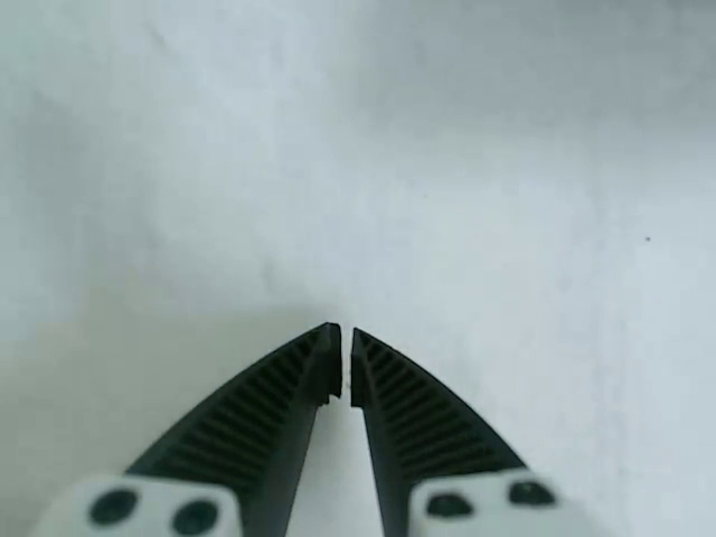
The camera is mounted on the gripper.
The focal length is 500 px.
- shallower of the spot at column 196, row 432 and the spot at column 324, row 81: The spot at column 196, row 432.
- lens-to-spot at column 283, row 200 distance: 13.7 cm.
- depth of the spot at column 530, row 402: 13.3 cm.
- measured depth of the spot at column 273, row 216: 13.7 cm.
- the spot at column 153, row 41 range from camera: 14.1 cm.
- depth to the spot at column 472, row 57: 14.0 cm.
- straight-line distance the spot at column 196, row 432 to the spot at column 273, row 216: 6.3 cm.
